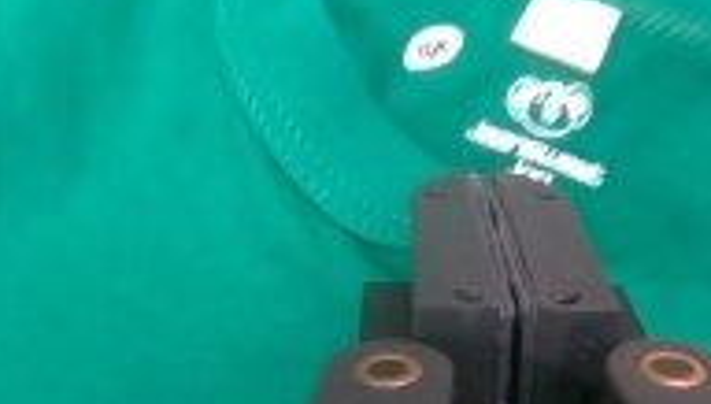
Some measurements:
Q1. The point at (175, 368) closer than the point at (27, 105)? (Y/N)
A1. Y

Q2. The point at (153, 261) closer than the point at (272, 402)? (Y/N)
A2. N

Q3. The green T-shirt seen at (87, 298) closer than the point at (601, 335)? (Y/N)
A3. N

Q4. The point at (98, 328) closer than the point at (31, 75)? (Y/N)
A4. Y

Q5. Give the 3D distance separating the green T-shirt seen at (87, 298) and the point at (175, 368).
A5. about 2.4 cm

